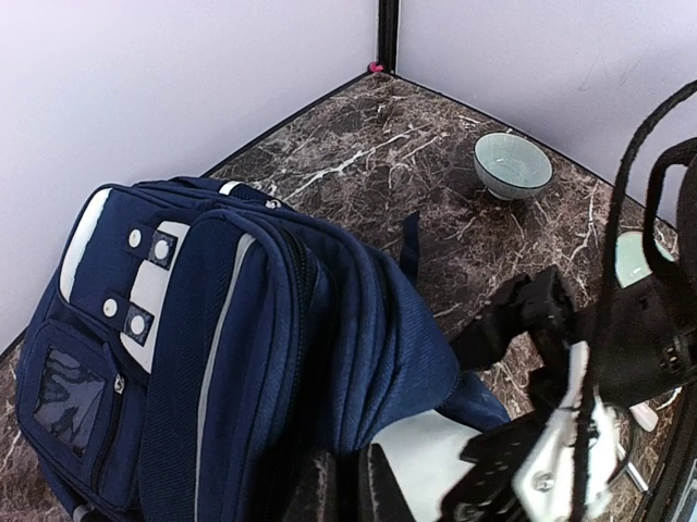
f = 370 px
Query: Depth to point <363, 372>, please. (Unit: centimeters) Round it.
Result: ~9 cm.
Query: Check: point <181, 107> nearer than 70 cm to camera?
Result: Yes.
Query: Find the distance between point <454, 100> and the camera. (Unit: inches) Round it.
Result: ~25 in.
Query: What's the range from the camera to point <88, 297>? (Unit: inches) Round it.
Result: ~12 in.
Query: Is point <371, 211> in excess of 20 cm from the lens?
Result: Yes.
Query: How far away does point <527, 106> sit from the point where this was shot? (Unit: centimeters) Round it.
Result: ~59 cm.
